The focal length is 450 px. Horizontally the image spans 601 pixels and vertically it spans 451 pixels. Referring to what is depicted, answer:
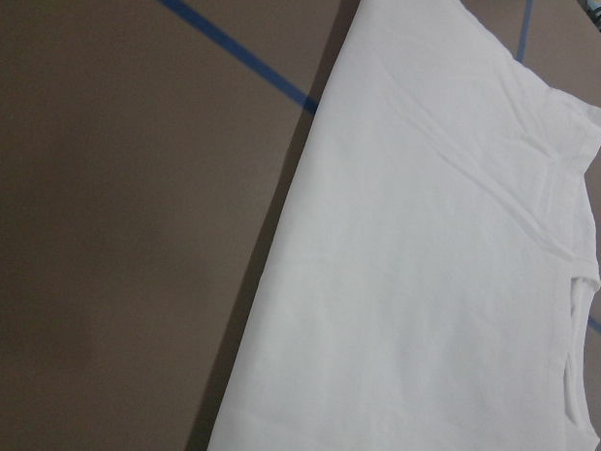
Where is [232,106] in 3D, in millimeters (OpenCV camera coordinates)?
(-44, -76, 288)

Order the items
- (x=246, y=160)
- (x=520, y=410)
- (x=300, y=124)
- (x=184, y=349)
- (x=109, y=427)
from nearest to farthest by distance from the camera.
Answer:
(x=109, y=427) < (x=184, y=349) < (x=246, y=160) < (x=300, y=124) < (x=520, y=410)

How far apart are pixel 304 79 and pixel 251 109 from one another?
0.173 ft

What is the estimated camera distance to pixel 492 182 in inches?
16.47

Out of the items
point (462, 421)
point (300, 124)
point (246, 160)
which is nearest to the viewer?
point (246, 160)

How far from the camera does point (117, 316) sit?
227mm

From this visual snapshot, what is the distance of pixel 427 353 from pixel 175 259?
0.200 meters

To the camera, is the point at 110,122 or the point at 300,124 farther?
the point at 300,124

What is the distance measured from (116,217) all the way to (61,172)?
3.4 cm

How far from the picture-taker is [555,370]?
42.1 centimetres

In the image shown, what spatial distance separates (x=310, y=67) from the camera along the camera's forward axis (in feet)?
1.073

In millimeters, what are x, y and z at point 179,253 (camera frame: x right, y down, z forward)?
(-67, 16, 251)

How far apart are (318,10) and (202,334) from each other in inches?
9.85

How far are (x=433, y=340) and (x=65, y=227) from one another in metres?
0.262

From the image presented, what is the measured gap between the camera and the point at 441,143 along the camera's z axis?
0.383 m

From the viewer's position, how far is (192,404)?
0.238 meters

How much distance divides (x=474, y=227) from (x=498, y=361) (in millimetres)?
115

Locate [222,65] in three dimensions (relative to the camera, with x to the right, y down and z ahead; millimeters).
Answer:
(-50, -103, 291)

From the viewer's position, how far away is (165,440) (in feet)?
0.744

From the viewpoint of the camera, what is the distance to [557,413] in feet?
1.338

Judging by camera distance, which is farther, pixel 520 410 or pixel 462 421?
pixel 520 410

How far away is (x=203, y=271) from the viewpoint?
0.839 feet

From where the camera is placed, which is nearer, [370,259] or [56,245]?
[56,245]
